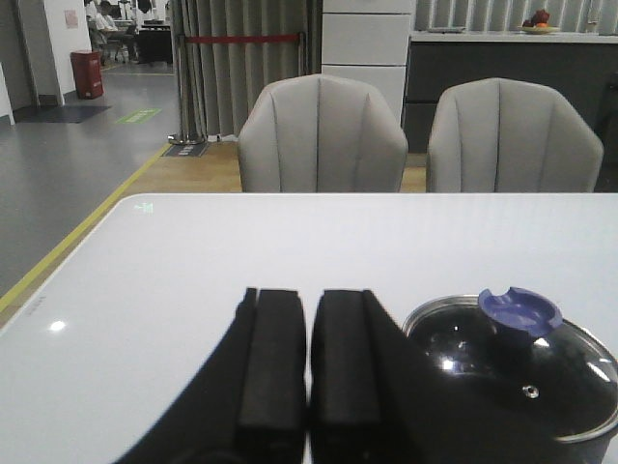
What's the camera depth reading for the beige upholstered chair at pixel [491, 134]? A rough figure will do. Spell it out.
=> one thousand three hundred seventy-two millimetres
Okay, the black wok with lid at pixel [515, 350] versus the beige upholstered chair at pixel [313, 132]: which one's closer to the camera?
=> the black wok with lid
